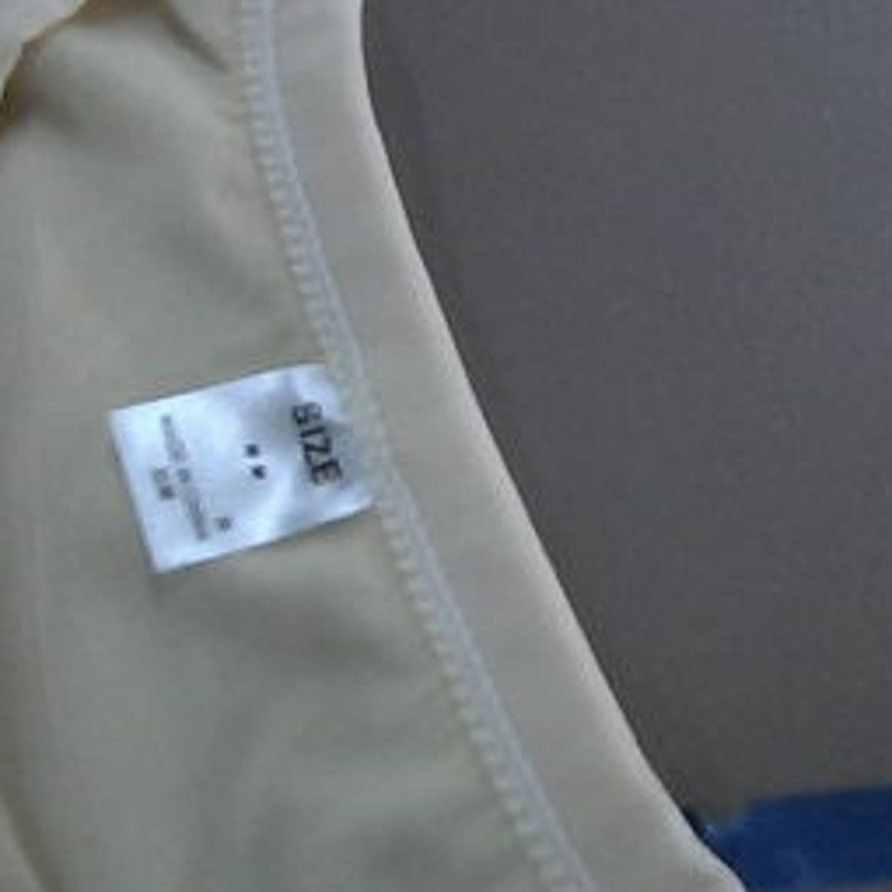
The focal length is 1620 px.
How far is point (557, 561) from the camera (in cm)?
19.0
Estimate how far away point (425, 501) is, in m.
0.18
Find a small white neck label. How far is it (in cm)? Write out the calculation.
Pixel: (243, 463)
Opposite edges: (131, 493), (347, 432)
Span in pixels = √((347 - 131)² + (493 - 432)²) = 224 px
Actual span ≈ 2.6 cm
Distance = focal length · actual span / span in pixels = 1620 · 2.6 / 224 = 18.8 cm
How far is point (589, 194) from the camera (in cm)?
20.9
